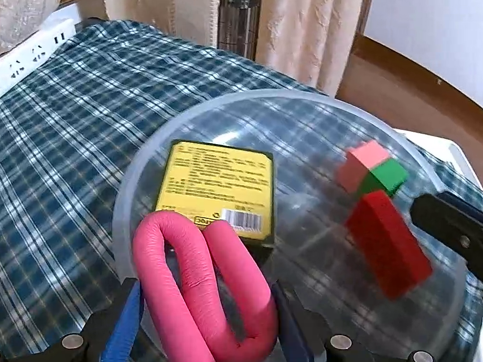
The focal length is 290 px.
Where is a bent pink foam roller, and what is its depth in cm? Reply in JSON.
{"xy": [198, 339], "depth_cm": 9.6}
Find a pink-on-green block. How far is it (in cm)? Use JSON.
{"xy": [362, 158], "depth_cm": 18.1}
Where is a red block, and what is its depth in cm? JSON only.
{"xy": [397, 260], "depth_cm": 14.2}
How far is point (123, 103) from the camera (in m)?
0.26
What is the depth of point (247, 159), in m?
0.17
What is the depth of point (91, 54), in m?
0.34
